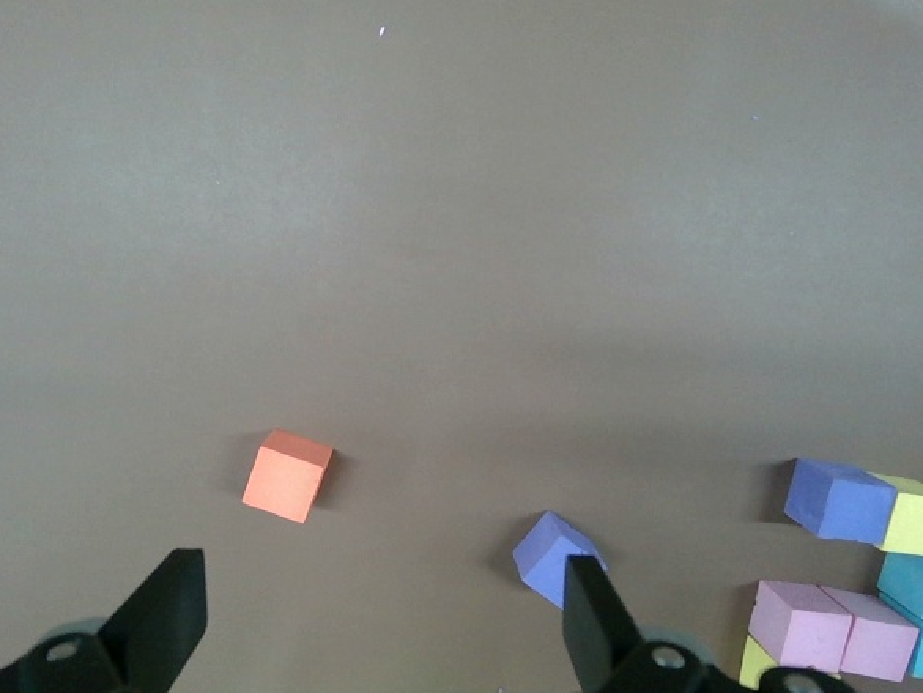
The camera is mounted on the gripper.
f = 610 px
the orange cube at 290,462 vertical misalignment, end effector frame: down: 0.072 m
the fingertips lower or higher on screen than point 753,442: lower
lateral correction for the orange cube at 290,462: left
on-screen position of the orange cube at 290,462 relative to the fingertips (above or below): above
